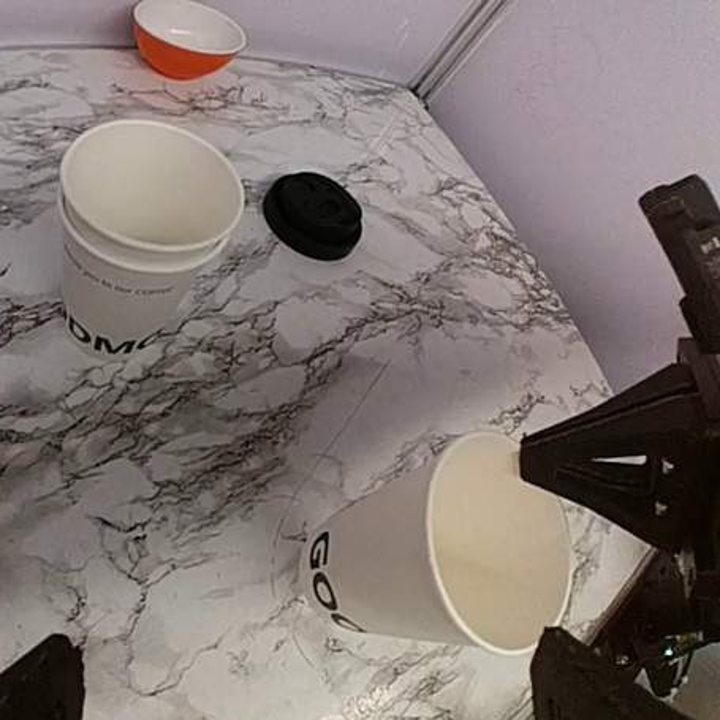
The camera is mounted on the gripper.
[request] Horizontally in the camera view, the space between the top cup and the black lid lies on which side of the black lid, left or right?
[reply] left
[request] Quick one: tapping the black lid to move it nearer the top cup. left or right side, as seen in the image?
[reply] right
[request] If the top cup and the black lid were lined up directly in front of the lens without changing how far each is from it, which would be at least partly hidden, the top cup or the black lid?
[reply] the black lid
